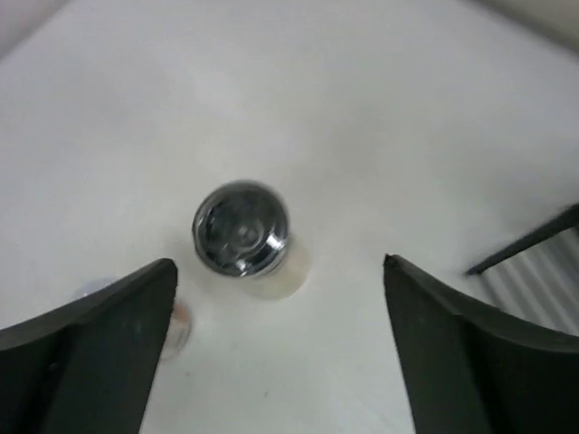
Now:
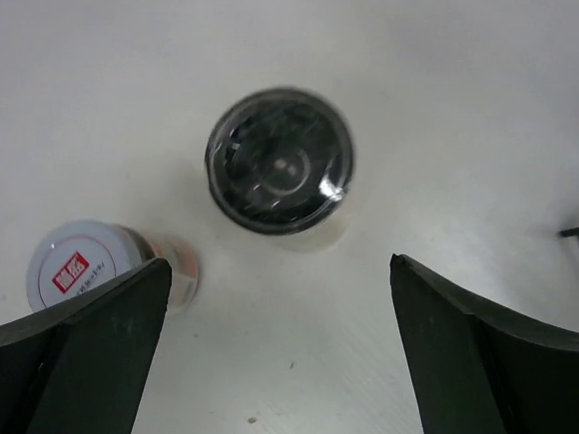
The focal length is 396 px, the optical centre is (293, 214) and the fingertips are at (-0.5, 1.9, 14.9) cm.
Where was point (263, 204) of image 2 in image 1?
[230, 257]
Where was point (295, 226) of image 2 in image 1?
[252, 270]
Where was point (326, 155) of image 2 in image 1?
[271, 221]
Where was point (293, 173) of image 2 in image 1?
[252, 235]
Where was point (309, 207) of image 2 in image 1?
[261, 255]
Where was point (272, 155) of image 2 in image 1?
[236, 225]
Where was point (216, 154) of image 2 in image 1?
[199, 225]
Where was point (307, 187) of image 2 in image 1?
[261, 243]
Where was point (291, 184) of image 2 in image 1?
[251, 242]
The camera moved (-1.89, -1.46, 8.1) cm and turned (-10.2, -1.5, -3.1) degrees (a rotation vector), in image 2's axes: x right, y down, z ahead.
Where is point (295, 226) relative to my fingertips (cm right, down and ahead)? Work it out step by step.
Same point in image 1: (252, 270)
Lens distortion: small
Without the rotation = (252, 270) rotated by (10.2, 1.5, 3.1) degrees = (262, 197)
Disparity in x = 262 - 295 = -33 px
Pixels from centre = 262 - 293 = -31 px
Depth = (focal length × move right - pixels from centre × move ahead) / disparity = (396 × (-1.89) - (-31) × 8.1) / (-33) = (-748.44 - (-251.1)) / (-33) = -497.34 / (-33) = 15.1 cm
Right of the camera = (x - centre x) × depth / focal length = (295 - 293) × 15.1 / 396 = 0.1 cm
Down from the camera = (y - centre y) × depth / focal length = (226 - 214) × 15.1 / 396 = 0.5 cm
From the fingertips = (right, down, depth) - fingertips = (0.1, 0.5, 15.1) - (-0.5, 1.9, 14.9) = (0.6, -1.4, 0.2) cm
Between the fingers? maybe
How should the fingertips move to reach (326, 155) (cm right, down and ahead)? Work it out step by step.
Same point in image 1: (271, 221)
Lens distortion: small
Without the rotation = (271, 221) rotated by (10.2, 1.5, 3.1) degrees = (283, 149)
Disparity in x = 283 - 326 = -43 px
Pixels from centre = 283 - 293 = -10 px
Depth = (focal length × move right - pixels from centre × move ahead) / disparity = (396 × (-1.89) - (-10) × 8.1) / (-43) = (-748.44 - (-81)) / (-43) = -667.44 / (-43) = 15.5 cm
Right of the camera = (x - centre x) × depth / focal length = (326 - 293) × 15.5 / 396 = 1.3 cm
Down from the camera = (y - centre y) × depth / focal length = (155 - 214) × 15.5 / 396 = -2.3 cm
From the fingertips = (right, down, depth) - fingertips = (1.3, -2.3, 15.5) - (-0.5, 1.9, 14.9) = (1.8, -4.2, 0.6) cm
Between the fingers? no
